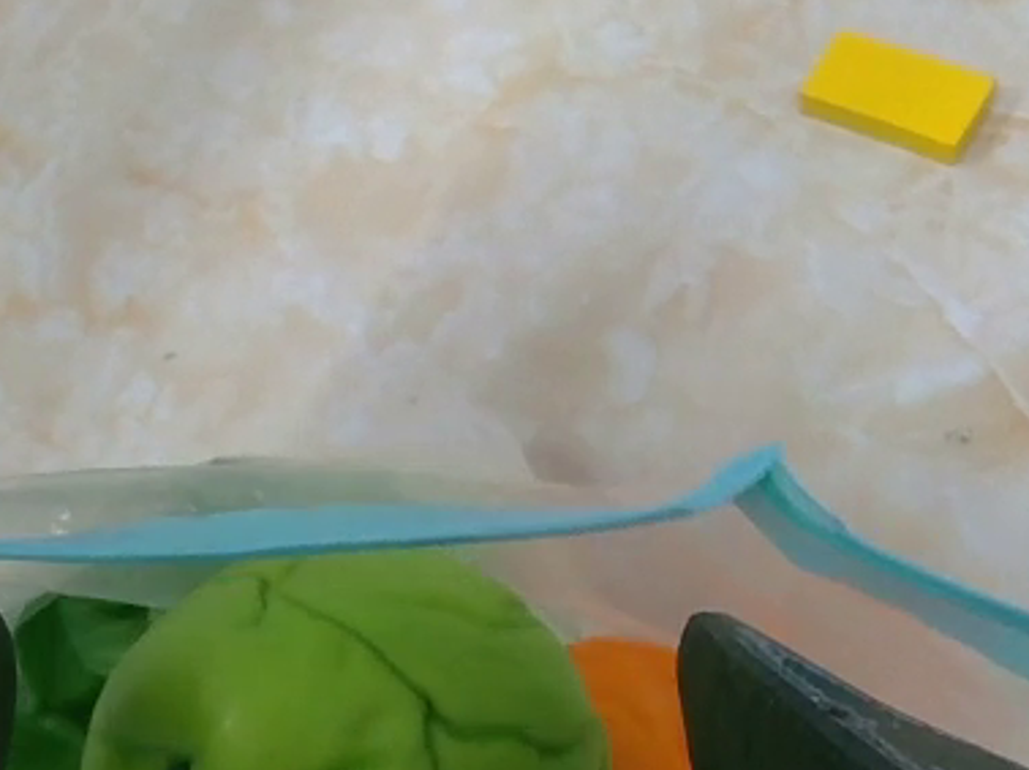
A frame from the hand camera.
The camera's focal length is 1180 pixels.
Prompt: Which way must the yellow brick at pixel (896, 96) move to be centred horizontally in the photo, right or left?
1: right 2: left
Response: 2

Prompt: Check this for me: is the yellow brick at pixel (896, 96) narrower than 4 cm?
1: Yes 2: No
Response: 1

